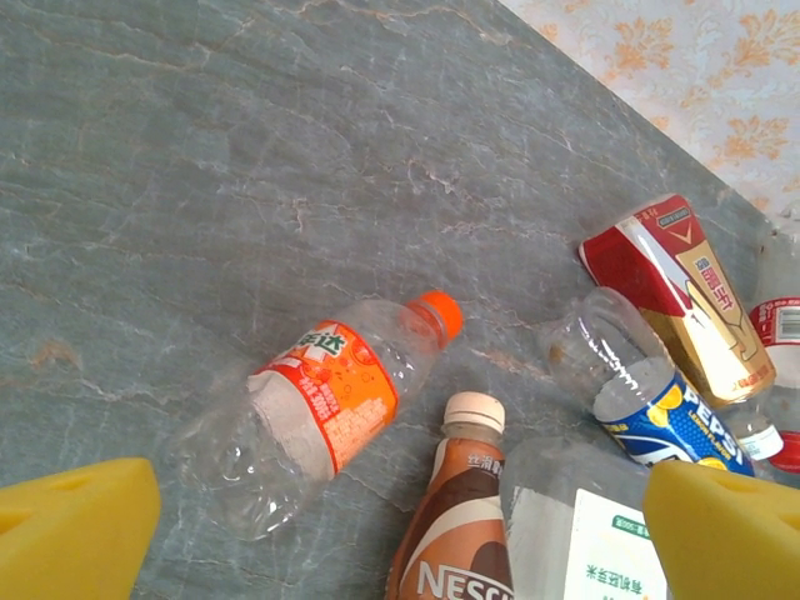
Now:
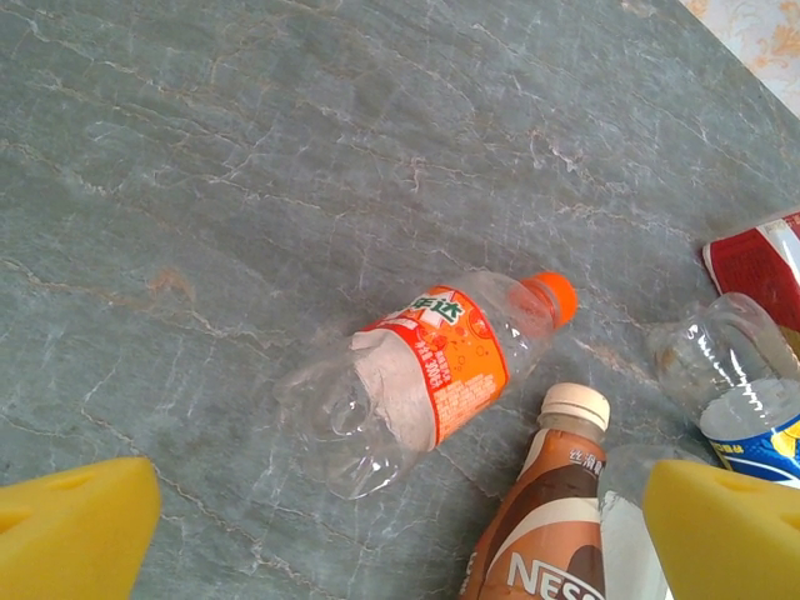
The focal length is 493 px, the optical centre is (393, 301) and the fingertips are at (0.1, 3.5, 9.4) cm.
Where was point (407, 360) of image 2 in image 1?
[291, 398]
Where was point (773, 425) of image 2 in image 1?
[648, 400]
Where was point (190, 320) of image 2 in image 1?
[80, 389]
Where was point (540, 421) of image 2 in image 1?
[444, 431]
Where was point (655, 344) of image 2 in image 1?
[544, 342]
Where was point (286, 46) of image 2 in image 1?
[155, 107]
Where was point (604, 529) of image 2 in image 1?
[511, 524]
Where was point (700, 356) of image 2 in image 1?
[585, 348]
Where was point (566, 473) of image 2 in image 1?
[467, 477]
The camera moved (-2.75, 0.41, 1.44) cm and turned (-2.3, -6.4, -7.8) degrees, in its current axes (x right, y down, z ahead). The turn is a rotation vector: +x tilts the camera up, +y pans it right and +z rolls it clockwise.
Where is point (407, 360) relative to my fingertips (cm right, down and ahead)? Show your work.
In image 1: (291, 398)
Lens distortion: small
Without the rotation = (291, 398) rotated by (2.3, 6.4, 7.8) degrees = (337, 365)
Shift in x = 337 - 407 = -70 px
Pixels from centre = 337 - 393 = -56 px
Depth = (focal length · move right - pixels from centre · move ahead) / shift = (493 · (-2.75) - (-56) · 1.44) / (-70) = (-1355.75 - (-80.64)) / (-70) = -1275.11 / (-70) = 18.2 cm
Right of the camera = (x - centre x) · depth / focal length = (407 - 393) · 18.2 / 493 = 0.5 cm
Down from the camera = (y - centre y) · depth / focal length = (360 - 301) · 18.2 / 493 = 2.2 cm
From the fingertips = (right, down, depth) - fingertips = (0.5, 2.2, 18.2) - (0.1, 3.5, 9.4) = (0.4, -1.3, 8.8) cm
Would the fingertips close on that exact spot? no
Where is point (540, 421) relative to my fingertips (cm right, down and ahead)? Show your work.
In image 1: (444, 431)
Lens distortion: small
Without the rotation = (444, 431) rotated by (2.3, 6.4, 7.8) degrees = (483, 421)
Shift in x = 483 - 540 = -57 px
Pixels from centre = 483 - 393 = 90 px
Depth = (focal length · move right - pixels from centre · move ahead) / shift = (493 · (-2.75) - 90 · 1.44) / (-57) = (-1355.75 - 129.6) / (-57) = -1485.35 / (-57) = 26.1 cm
Right of the camera = (x - centre x) · depth / focal length = (540 - 393) · 26.1 / 493 = 7.8 cm
Down from the camera = (y - centre y) · depth / focal length = (421 - 301) · 26.1 / 493 = 6.4 cm
From the fingertips = (right, down, depth) - fingertips = (7.8, 6.4, 26.1) - (0.1, 3.5, 9.4) = (7.7, 2.9, 16.7) cm
Would the fingertips close on that exact spot? no
